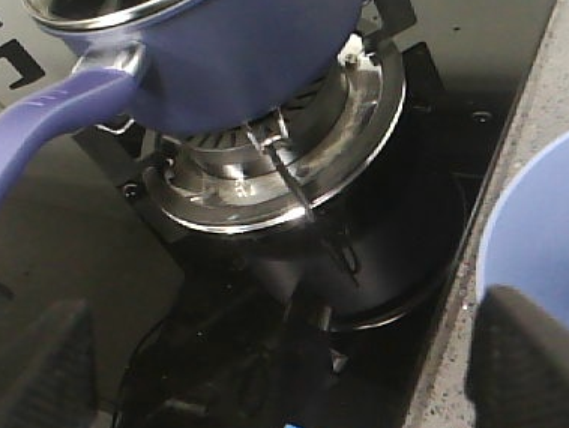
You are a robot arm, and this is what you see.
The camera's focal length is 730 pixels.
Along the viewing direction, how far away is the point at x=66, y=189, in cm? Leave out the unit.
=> 51.1
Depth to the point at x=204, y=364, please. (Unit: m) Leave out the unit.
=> 0.371
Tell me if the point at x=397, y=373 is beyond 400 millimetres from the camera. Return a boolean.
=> False
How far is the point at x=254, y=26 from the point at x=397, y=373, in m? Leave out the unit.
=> 0.165
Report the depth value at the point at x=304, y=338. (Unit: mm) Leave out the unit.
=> 356
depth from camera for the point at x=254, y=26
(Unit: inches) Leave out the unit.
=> 12.8
